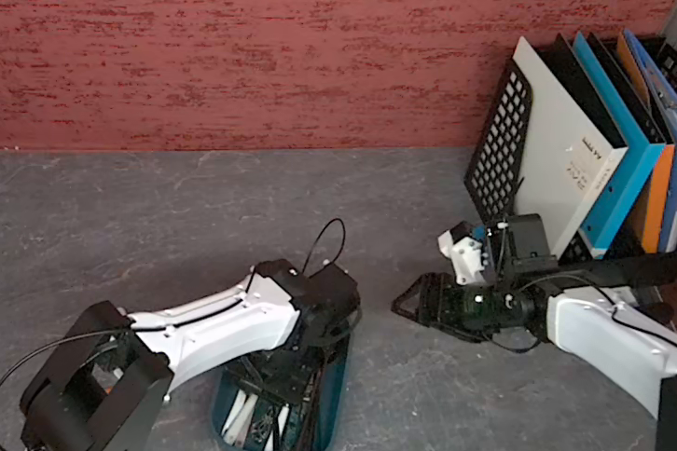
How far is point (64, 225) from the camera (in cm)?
113.0
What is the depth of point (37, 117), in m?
1.207
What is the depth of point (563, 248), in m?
0.972
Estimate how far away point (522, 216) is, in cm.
75.5
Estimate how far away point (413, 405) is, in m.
0.935
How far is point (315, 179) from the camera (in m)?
1.206
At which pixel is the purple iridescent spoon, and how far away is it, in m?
(327, 348), 0.936 m
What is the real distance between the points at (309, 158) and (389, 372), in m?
0.433
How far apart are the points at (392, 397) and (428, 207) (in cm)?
36.4
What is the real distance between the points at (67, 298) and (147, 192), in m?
0.246
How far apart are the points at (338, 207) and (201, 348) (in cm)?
63.7
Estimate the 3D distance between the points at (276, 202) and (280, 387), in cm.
42.1
